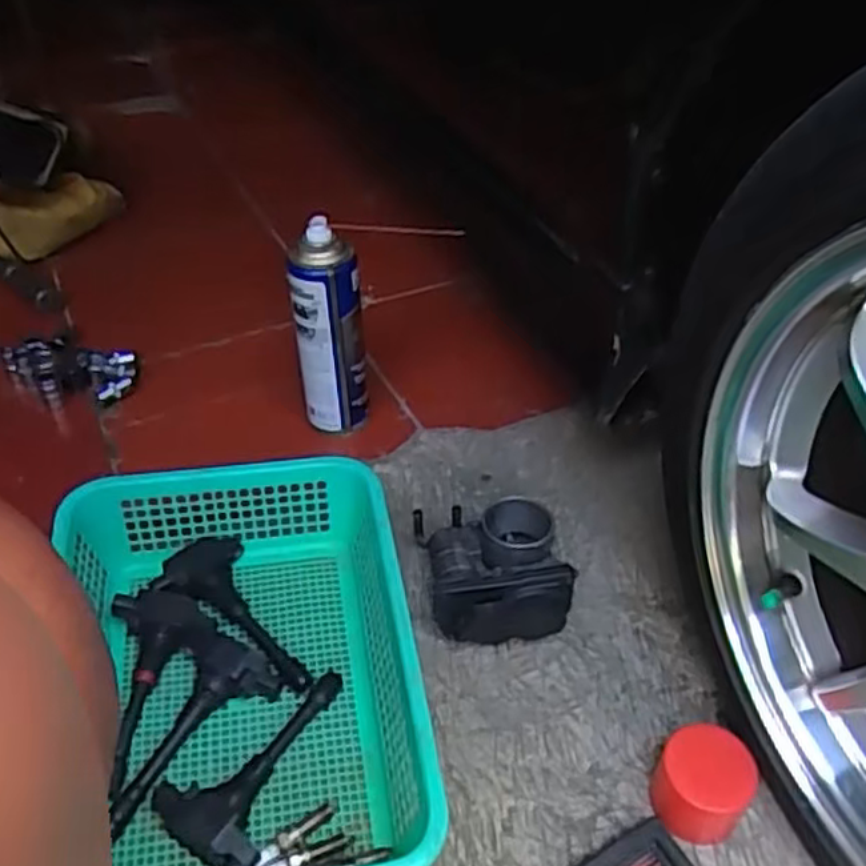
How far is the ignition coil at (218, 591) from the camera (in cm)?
71.0
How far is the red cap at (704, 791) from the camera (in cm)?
62.2
